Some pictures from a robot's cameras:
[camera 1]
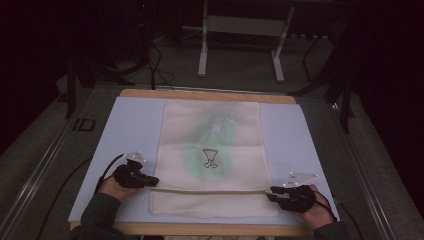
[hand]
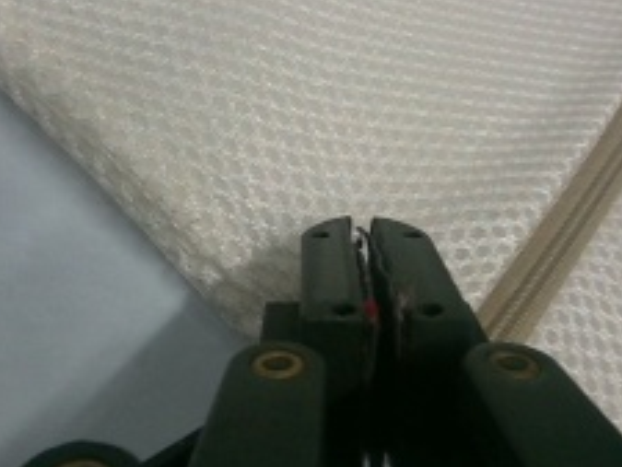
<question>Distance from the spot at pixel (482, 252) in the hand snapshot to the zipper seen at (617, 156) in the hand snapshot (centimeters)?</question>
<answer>5.2 centimeters</answer>
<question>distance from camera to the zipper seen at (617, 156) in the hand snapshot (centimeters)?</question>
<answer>14.1 centimeters</answer>
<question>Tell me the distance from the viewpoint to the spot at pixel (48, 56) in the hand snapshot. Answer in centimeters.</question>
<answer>10.0 centimeters</answer>
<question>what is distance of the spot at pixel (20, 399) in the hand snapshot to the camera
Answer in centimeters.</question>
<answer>8.5 centimeters</answer>
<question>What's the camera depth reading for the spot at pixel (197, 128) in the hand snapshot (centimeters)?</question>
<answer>10.6 centimeters</answer>
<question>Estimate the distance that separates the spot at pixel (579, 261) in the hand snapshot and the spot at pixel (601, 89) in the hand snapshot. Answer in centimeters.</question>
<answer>4.9 centimeters</answer>
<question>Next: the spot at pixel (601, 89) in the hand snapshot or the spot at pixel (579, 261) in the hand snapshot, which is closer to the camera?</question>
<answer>The spot at pixel (579, 261) in the hand snapshot</answer>
